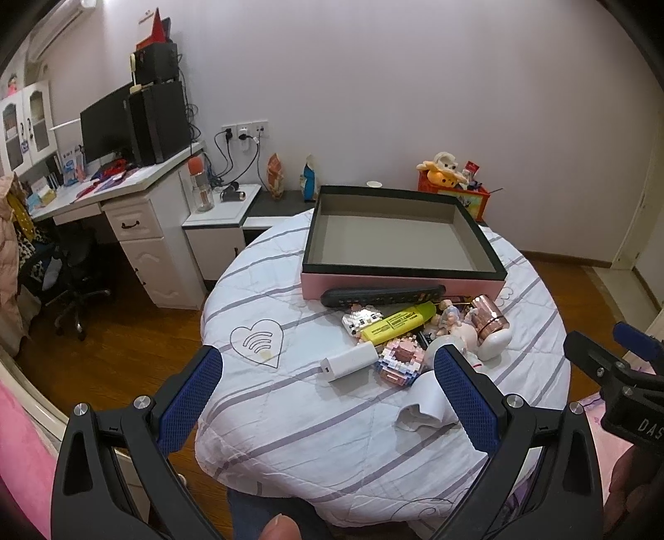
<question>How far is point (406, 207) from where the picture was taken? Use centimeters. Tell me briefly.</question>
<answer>Close to 48 centimetres.</answer>
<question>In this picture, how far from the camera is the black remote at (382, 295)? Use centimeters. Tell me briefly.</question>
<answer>Roughly 29 centimetres from the viewpoint.</answer>
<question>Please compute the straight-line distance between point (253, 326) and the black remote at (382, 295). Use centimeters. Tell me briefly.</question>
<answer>16 centimetres or so.</answer>
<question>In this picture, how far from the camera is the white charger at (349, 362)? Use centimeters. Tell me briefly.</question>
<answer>Close to 23 centimetres.</answer>
